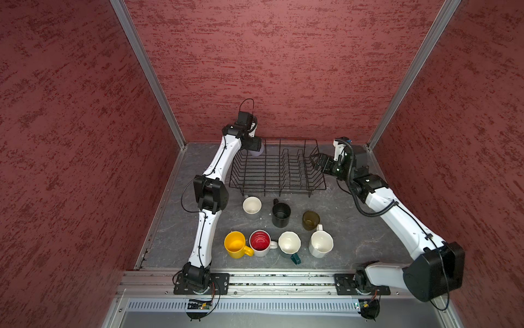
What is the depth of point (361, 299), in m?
0.728
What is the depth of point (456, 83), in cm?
71.7
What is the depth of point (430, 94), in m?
0.832
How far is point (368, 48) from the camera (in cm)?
84.2
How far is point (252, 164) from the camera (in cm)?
111.8
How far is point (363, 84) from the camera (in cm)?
96.8
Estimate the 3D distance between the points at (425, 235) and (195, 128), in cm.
114.5
